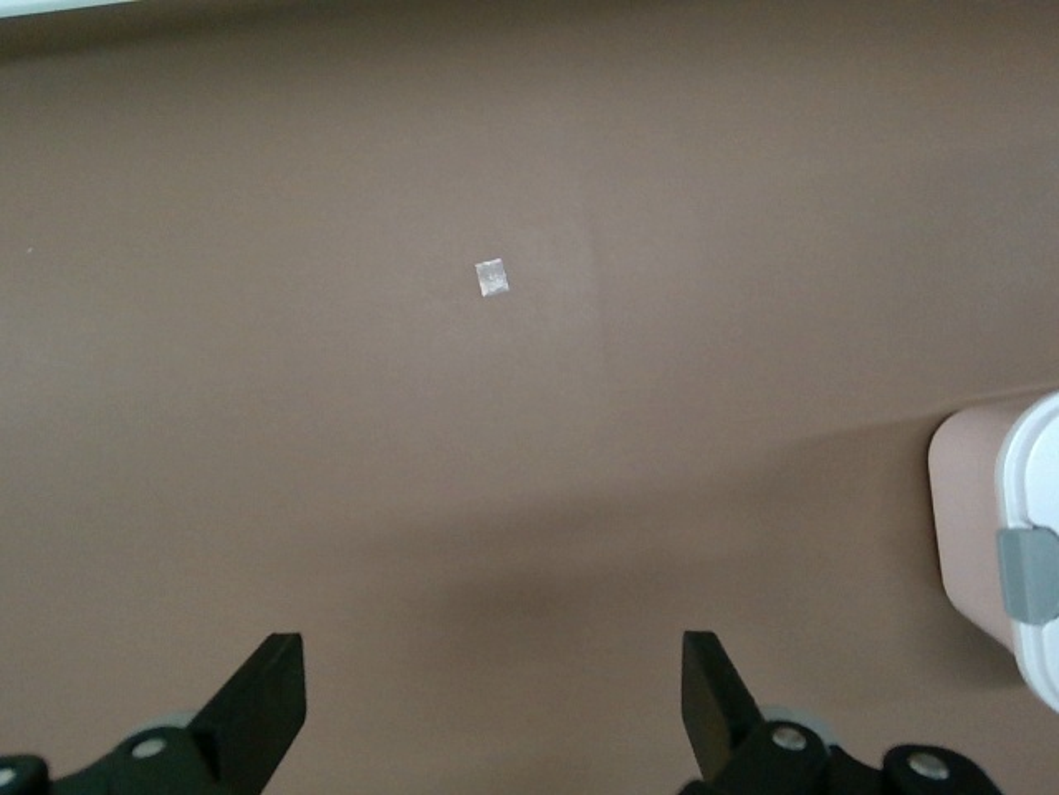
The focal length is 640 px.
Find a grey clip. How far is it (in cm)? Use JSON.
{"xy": [1028, 550], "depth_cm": 42.7}
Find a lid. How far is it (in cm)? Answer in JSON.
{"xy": [1028, 464], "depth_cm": 43.0}
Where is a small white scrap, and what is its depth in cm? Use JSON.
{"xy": [490, 272], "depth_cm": 56.8}
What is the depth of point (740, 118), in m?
0.555
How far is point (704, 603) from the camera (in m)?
0.585
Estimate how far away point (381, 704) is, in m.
0.597
